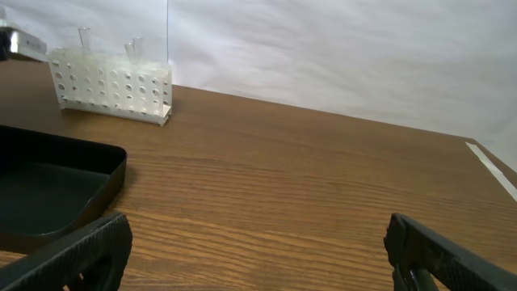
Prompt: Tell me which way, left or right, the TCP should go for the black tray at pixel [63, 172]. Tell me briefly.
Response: From what I can see, left.

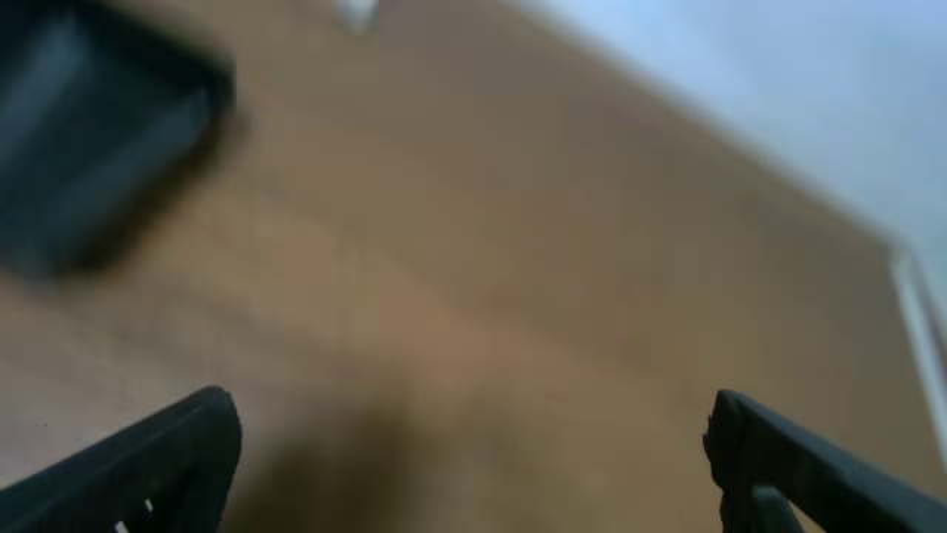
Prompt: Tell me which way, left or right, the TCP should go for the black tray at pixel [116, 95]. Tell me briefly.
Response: From what I can see, left.

